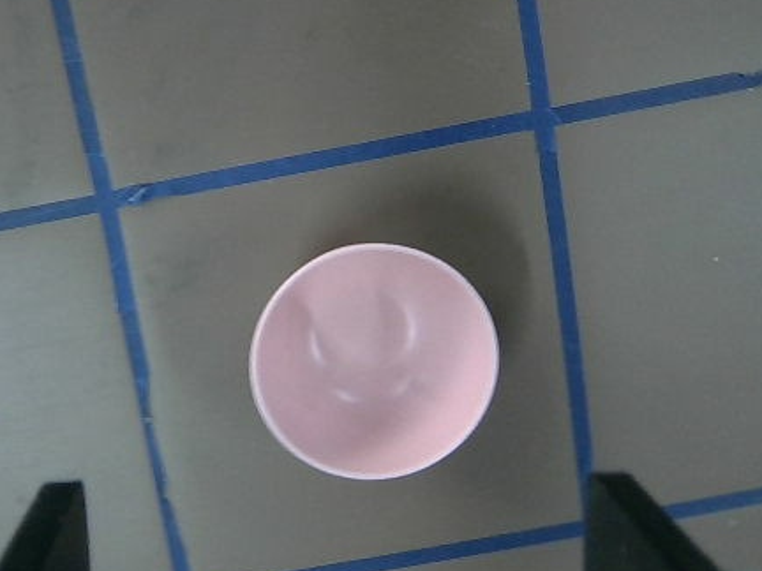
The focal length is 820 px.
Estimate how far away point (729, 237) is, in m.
0.439
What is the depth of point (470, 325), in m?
0.407
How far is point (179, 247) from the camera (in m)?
0.442
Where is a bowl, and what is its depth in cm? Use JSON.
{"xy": [374, 348], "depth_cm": 44.6}
